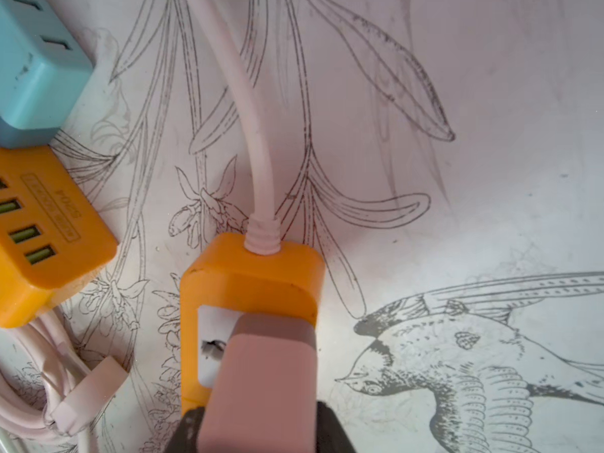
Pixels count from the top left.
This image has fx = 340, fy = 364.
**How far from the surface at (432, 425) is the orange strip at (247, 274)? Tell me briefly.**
10.5 centimetres

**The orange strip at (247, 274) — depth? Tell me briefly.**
The orange strip at (247, 274) sits about 10.5 centimetres away.

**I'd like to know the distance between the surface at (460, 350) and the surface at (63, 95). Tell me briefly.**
Straight line: 18.2 centimetres.

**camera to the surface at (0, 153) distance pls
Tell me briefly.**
Maybe 12.6 centimetres.

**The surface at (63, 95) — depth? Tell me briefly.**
12.8 centimetres.

